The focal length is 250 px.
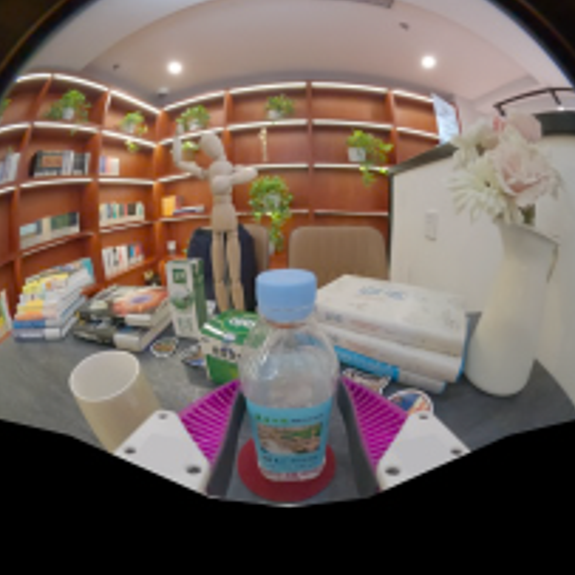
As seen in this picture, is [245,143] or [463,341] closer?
[463,341]

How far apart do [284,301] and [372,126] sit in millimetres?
2369

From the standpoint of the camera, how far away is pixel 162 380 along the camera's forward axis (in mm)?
289

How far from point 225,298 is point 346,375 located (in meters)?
0.21

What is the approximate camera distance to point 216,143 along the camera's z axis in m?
0.30

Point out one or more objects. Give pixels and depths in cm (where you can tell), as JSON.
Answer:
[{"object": "green plant", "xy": [270, 202], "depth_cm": 212.3}, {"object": "pale paper cup", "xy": [109, 397], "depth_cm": 13.7}, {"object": "white vase", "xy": [511, 312]}, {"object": "dark desk", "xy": [29, 378]}, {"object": "clear plastic water bottle", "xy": [290, 386]}]

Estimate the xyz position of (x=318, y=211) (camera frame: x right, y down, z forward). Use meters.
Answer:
(0.286, -0.704, 2.194)

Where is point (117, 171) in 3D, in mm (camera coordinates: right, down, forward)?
(-1588, -1066, 1689)

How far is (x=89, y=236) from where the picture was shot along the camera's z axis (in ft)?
4.81

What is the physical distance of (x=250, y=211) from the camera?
232.1 cm

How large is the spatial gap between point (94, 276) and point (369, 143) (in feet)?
8.40

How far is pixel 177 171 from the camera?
225.4 cm

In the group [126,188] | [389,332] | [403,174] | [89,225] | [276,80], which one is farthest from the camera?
[126,188]

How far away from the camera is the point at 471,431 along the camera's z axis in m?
0.17

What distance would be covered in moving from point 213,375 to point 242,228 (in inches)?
30.23

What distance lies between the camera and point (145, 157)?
212.4cm

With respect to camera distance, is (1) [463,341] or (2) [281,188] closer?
(1) [463,341]

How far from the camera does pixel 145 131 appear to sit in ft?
5.54
